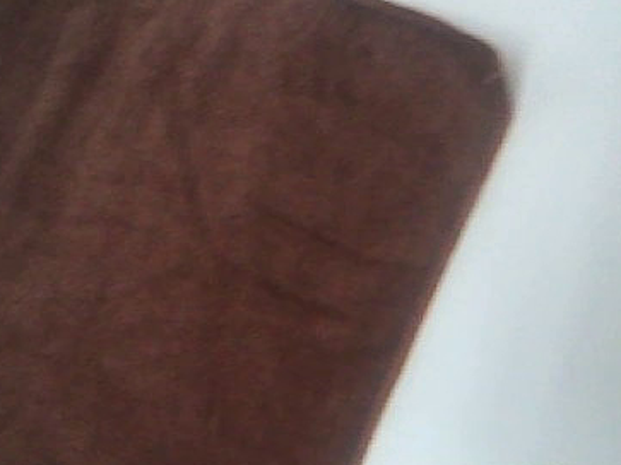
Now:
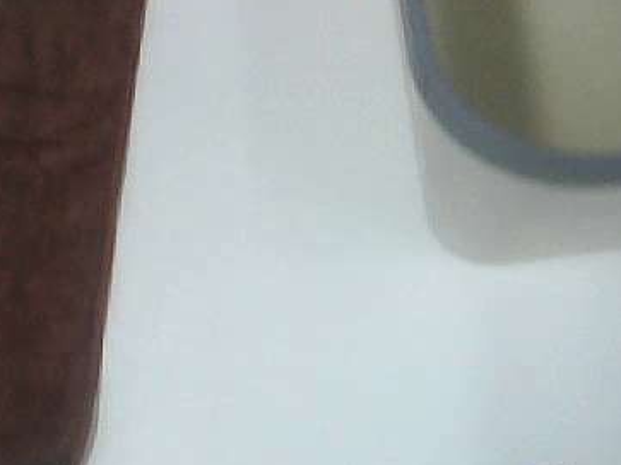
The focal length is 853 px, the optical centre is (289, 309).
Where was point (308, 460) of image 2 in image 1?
out of view
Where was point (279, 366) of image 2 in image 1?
out of view
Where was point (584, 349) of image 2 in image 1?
out of view
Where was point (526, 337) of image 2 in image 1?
out of view
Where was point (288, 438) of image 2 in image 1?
out of view
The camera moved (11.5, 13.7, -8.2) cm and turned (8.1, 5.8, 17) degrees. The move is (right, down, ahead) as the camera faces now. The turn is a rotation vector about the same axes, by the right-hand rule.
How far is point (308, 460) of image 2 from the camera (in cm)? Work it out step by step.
In image 1: out of view, so can't triangulate
Depth ≈ 39.9 cm
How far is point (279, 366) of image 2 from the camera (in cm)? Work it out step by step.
In image 1: out of view, so can't triangulate
Depth ≈ 41.1 cm
